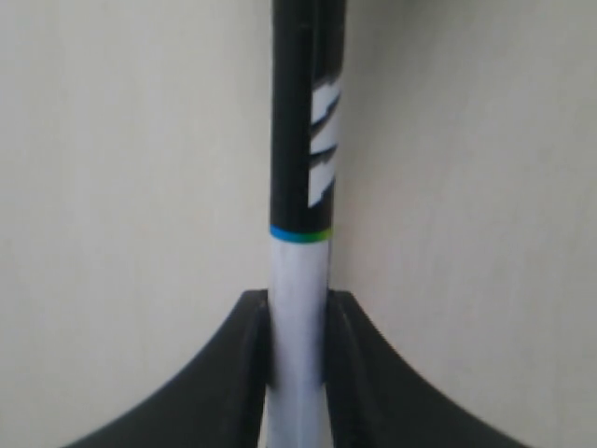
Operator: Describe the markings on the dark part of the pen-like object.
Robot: It has blurry white slanted marks that look like stripes or lettering.
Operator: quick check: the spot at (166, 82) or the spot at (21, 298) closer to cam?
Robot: spot at (166, 82)
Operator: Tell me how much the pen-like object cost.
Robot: Can't tell from the photo.
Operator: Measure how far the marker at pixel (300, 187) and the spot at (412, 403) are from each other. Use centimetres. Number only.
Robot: 4.1
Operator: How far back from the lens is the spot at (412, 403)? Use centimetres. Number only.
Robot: 7.0
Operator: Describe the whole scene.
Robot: A black and white pen-like object runs vertically down the middle of the view, with a thin blue-green band where the two colours meet. Two dark gripper fingers reach in from the bottom on either side of its white part. The background is a plain, pale surface, and the picture is rather blurry.
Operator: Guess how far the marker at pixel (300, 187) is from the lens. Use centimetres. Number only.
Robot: 8.7
